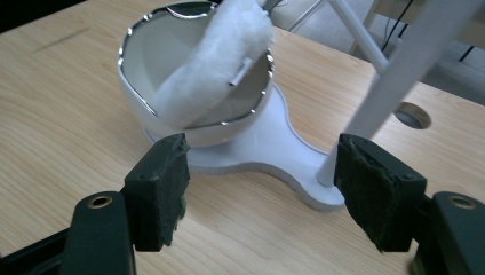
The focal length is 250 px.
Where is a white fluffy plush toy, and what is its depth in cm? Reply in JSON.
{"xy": [200, 83], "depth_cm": 14.9}
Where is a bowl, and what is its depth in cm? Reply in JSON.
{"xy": [163, 37], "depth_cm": 22.5}
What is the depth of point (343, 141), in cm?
9.2
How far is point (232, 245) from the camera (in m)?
0.21
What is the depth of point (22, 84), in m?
0.30
